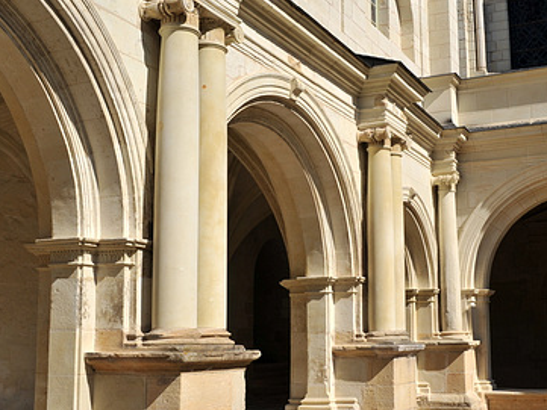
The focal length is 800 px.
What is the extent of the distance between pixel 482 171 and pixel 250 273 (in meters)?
4.79

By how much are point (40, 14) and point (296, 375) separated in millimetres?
5805

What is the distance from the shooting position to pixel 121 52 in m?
6.64

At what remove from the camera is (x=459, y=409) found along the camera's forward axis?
497 inches

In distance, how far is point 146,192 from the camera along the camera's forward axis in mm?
6616

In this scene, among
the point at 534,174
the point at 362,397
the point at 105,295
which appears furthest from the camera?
the point at 534,174

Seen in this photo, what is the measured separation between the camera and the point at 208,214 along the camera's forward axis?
6.89 meters

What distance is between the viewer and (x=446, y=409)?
12753 millimetres

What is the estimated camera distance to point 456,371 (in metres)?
12.9

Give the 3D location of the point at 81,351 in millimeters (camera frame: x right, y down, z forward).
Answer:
(-1468, 1129, 6260)

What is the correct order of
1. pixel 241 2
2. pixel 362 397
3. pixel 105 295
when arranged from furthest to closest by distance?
1. pixel 362 397
2. pixel 241 2
3. pixel 105 295

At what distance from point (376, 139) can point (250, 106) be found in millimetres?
2314

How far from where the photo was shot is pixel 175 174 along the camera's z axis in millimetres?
6530

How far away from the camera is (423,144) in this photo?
13.4m

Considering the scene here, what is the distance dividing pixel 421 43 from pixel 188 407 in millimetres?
9998

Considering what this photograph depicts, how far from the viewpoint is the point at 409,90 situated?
11.3 m

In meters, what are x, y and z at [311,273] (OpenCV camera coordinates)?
(0.49, 0.88, 10.31)

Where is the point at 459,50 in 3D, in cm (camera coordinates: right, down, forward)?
(372, -309, 1578)

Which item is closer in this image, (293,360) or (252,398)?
(293,360)

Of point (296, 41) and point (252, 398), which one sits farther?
point (252, 398)

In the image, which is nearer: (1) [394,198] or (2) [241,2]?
(2) [241,2]

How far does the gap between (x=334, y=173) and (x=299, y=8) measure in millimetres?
2199

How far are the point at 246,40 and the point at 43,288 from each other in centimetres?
340
